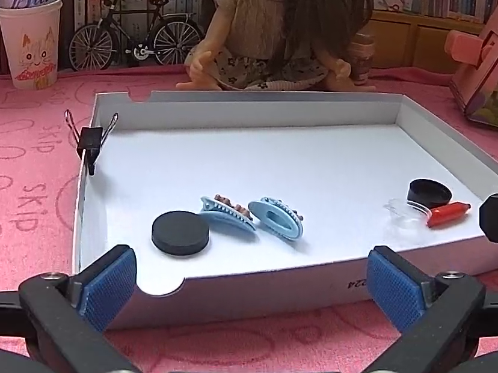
Stitching this image onto the left end of a panorama, would the black binder clip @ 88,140 sit nearer the stitch line than the far edge?
A: no
B: yes
Answer: A: no
Printed on a clear overhead transparency and flipped over, which side of the black binder clip would the black disc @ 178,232 show up on, left or right?
A: right
B: left
Answer: B: left
Would tapping the white shallow box @ 335,157 from the left move it closer to the middle of the image?
A: no
B: yes
Answer: A: no
